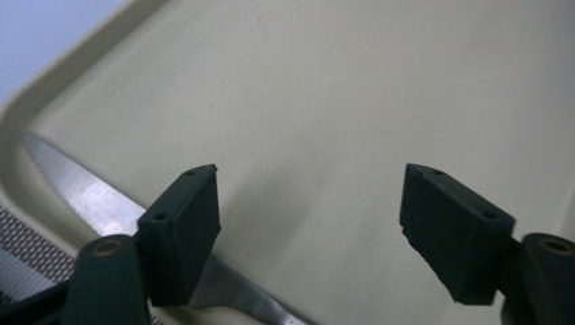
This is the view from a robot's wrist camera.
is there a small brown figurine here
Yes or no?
no

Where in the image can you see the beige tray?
353,87

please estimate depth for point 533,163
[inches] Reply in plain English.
By my estimate, point 533,163 is 7.3 in from the camera.

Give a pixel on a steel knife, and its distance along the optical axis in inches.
84,194, 5.0 in

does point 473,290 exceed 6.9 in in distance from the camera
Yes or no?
no

